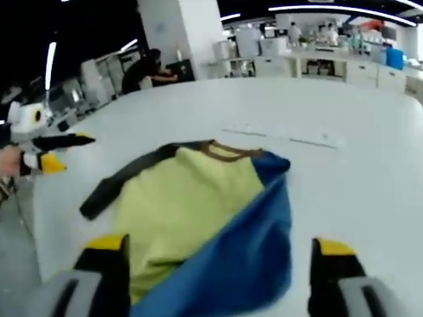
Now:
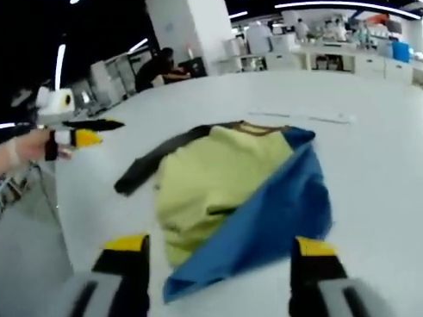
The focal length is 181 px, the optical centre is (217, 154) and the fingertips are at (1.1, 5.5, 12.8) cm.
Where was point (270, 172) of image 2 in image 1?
[232, 212]
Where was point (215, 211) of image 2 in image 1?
[158, 263]
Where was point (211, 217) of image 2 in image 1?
[153, 269]
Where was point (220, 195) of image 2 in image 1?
[162, 246]
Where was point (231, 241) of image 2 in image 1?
[172, 296]
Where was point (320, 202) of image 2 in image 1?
[280, 258]
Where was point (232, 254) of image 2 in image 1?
[174, 307]
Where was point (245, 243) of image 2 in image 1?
[188, 299]
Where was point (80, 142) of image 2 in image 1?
[46, 167]
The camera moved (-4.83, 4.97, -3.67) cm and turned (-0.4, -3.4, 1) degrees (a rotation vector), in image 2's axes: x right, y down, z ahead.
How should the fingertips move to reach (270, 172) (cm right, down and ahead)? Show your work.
Same point in image 1: (232, 212)
Lens distortion: small
With the camera's turn undone = (232, 212) rotated by (0.4, 3.4, -1) degrees = (244, 211)
Shift in y = 211 − 172 = 39 px
Pixels from centre = 211 − 154 = 57 px
Depth = (focal length × move down − pixels from centre × move ahead) / shift = (181 × 4.97 − 57 × (-3.67)) / 39 = (899.57 − (-209.19)) / 39 = 1108.76 / 39 = 28.4 cm
Right of the camera ≈ 8.5 cm
Down from the camera ≈ 3.0 cm
From the fingertips = (right, down, depth) − fingertips = (8.5, 3.0, 28.4) − (1.1, 5.5, 12.8) = (7.4, -2.5, 15.6) cm
Would the fingertips close on that exact spot? no
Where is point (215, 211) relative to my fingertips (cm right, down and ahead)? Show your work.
Same point in image 1: (158, 263)
Lens distortion: too large to triangulate
Estimated depth ≈ 20.5 cm
Right of the camera ≈ -0.2 cm
Down from the camera ≈ 6.7 cm
From the fingertips = (right, down, depth) − fingertips = (-0.2, 6.7, 20.5) − (1.1, 5.5, 12.8) = (-1.3, 1.2, 7.7) cm
Would the fingertips close on that exact spot? no
